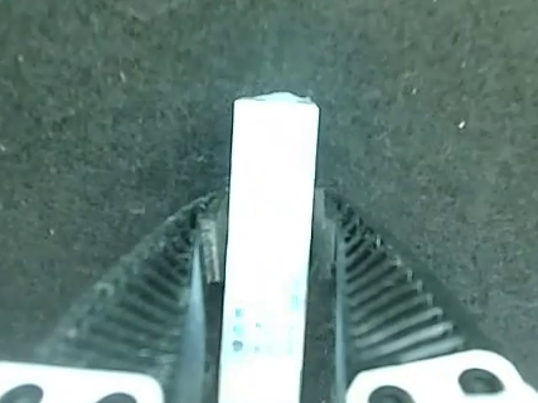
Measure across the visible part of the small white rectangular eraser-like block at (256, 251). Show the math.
Physical span ≈ 1.7 cm
Edge pixels: (226, 250), (309, 255)
Span in pixels = √((309 − 226)² + (255 − 250)²) = 83 px
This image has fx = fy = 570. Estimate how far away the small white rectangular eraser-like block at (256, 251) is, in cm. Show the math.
Depth = focal length × physical span ÷ span in pixels = 570 × 1.7 ÷ 83 = 11.7 cm
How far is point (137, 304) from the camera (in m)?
0.09
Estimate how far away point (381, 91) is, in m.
0.13
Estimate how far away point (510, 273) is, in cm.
13.9
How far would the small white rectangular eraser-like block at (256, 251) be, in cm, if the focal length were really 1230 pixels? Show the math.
Depth = focal length × physical span ÷ span in pixels = 1230 × 1.7 ÷ 83 = 25.2 cm
